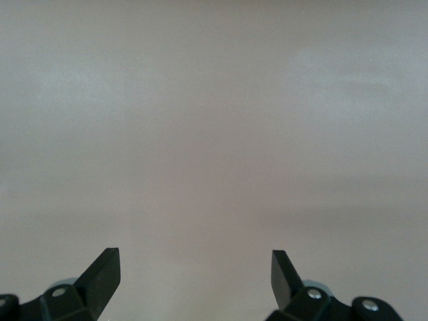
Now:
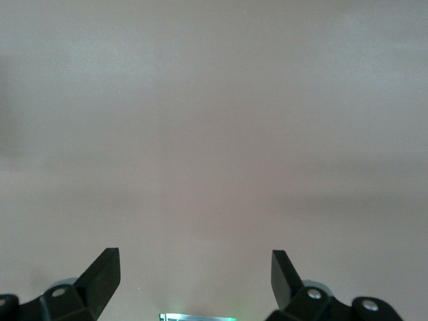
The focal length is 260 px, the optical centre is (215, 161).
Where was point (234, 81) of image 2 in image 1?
[201, 109]
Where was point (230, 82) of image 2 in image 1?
[197, 110]
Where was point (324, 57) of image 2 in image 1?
[282, 87]
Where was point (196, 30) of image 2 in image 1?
[164, 62]
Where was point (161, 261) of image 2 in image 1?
[132, 289]
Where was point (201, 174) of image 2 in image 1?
[171, 199]
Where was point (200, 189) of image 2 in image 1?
[170, 213]
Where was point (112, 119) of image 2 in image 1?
[81, 146]
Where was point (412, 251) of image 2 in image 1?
[373, 265]
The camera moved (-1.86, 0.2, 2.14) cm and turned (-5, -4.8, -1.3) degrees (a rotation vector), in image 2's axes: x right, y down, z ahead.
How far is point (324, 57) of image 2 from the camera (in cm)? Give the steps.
Match in image 1: (282, 87)
Lens distortion: small
Corrected for the turn = (282, 87) rotated by (5, 4.8, 1.3) degrees = (310, 61)
Disparity in x = 310 - 324 = -14 px
Pixels from centre = 310 - 215 = 95 px
Depth = (focal length × move right - pixels from centre × move ahead) / disparity = (260 × (-1.86) - 95 × 2.14) / (-14) = (-483.6 - 203.3) / (-14) = -686.9 / (-14) = 49.1 cm
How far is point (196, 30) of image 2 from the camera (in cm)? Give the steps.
Match in image 1: (164, 62)
Lens distortion: small
Corrected for the turn = (164, 62) rotated by (5, 4.8, 1.3) degrees = (187, 36)
Disparity in x = 187 - 196 = -9 px, too small to triangulate
Depth by eye ≈ 49.7 cm
